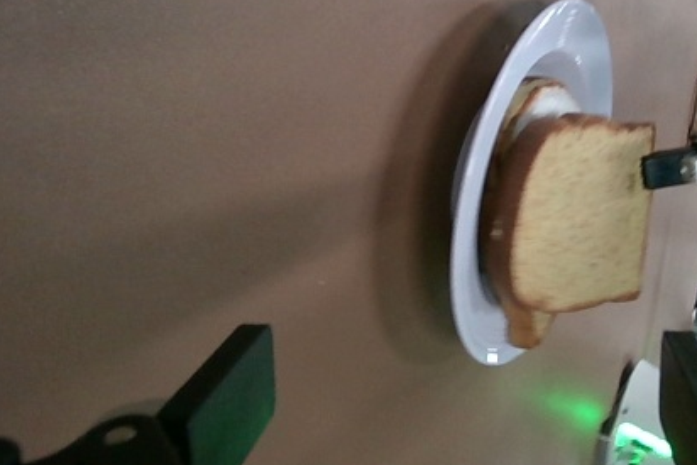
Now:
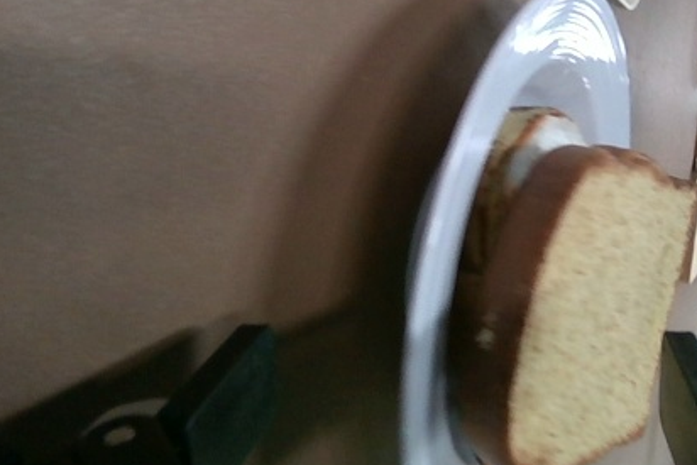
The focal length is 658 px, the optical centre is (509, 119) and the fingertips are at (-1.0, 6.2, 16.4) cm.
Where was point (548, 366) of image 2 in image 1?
[538, 248]
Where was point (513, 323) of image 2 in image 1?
[510, 224]
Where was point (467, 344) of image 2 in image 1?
[487, 236]
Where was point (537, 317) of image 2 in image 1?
[524, 220]
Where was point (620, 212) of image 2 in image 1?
[580, 154]
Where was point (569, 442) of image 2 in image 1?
[561, 294]
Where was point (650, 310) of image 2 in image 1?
[623, 213]
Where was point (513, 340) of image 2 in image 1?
[510, 234]
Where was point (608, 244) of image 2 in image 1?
[573, 175]
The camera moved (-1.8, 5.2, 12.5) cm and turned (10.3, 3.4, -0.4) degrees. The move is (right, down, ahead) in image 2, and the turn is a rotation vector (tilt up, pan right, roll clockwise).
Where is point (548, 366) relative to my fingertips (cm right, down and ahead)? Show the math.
Match in image 1: (538, 248)
Lens distortion: small
Corrected for the turn = (538, 248) rotated by (-10.3, -3.4, 0.4) degrees = (498, 377)
Parallax in x = 498 - 548 = -50 px
Pixels from centre = 498 - 509 = -11 px
Depth = (focal length * move right - pixels from centre * move ahead) / parallax = (658 * (-1.8) - (-11) * 12.5) / (-50) = (-1184.4 - (-137.5)) / (-50) = -1046.9 / (-50) = 20.9 cm
Right of the camera = (x - centre x) * depth / focal length = (548 - 509) * 20.9 / 658 = 1.2 cm
Down from the camera = (y - centre y) * depth / focal length = (366 - 119) * 20.9 / 658 = 7.8 cm
Offset = (right, down, depth) - fingertips = (1.2, 7.8, 20.9) - (-1.0, 6.2, 16.4) = (2.2, 1.6, 4.5) cm
Between the fingers? no
